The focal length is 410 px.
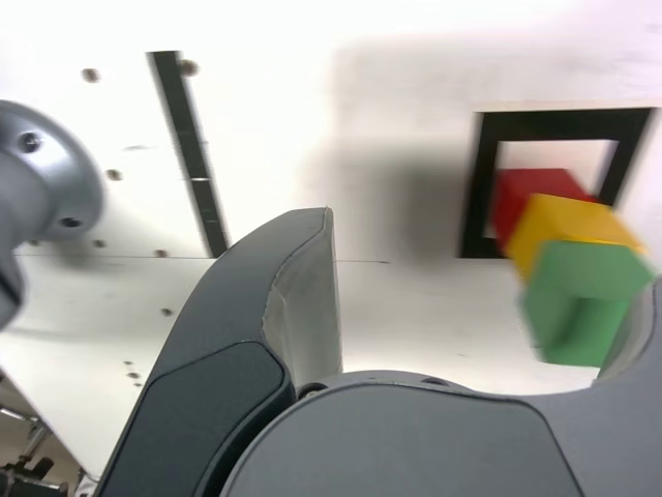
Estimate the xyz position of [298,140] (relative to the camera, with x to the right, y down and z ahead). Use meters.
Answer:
(-0.018, -0.068, 0.254)

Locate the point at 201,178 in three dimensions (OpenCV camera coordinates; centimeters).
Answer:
(-8.7, -4.8, 27.7)

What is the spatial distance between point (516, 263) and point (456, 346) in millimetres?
141

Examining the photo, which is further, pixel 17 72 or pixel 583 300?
pixel 17 72

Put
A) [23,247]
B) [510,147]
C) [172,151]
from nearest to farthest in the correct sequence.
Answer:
[510,147]
[172,151]
[23,247]

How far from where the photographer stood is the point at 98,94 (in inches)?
9.81

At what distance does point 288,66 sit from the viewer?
22.9 cm

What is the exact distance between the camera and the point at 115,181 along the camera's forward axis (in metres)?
0.285

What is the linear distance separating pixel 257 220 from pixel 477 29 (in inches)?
7.07

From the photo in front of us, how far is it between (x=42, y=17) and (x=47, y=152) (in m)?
0.079

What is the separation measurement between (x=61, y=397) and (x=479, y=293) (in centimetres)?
47.4

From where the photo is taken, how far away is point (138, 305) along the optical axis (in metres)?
0.359

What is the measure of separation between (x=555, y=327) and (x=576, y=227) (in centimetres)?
5.1

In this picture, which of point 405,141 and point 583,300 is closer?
point 583,300

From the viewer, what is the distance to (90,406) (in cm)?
47.0

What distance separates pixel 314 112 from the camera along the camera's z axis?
242 millimetres

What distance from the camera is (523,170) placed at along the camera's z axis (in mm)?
247

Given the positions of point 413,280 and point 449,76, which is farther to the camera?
point 413,280

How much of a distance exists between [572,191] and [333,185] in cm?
14.1

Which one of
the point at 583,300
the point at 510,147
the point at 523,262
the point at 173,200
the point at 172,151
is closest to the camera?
the point at 583,300

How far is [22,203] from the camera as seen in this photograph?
0.249 meters

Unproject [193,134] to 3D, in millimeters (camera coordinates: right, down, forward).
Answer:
(-86, -74, 258)

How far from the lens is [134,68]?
23.8 centimetres
